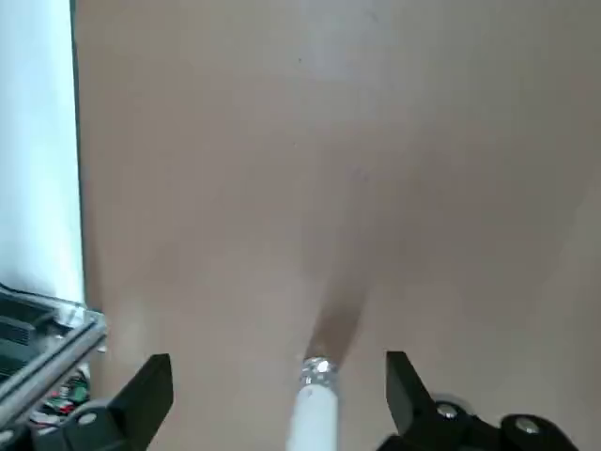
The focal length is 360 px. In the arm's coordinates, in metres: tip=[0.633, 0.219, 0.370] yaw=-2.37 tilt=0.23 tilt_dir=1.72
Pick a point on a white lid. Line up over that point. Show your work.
White lid: pixel (310, 424)
Spot straight below the gripper: (331, 189)
Gap right in the image ≈ -0.014 m
Gap up in the image ≈ -0.270 m
Image right, in the arm's axes = (cos(yaw), sin(yaw)) = (cos(-2.37), sin(-2.37)) = (-0.717, -0.697)
Image up, in the arm's axes = (-sin(yaw), cos(yaw)) = (0.697, -0.717)
Move = gap right × image right + gap up × image up = -0.014 × (-0.717, -0.697) + (-0.270) × (0.697, -0.717) = (-0.178, 0.203) m
Goal = tip + move = (0.633, 0.219) + (-0.178, 0.203) = (0.455, 0.422) m
Distance to move = √((-0.178)² + 0.203²) = 0.270 m
Lined up before moving (within 0.02 m)? 0.270 ≥ 0.02, so no
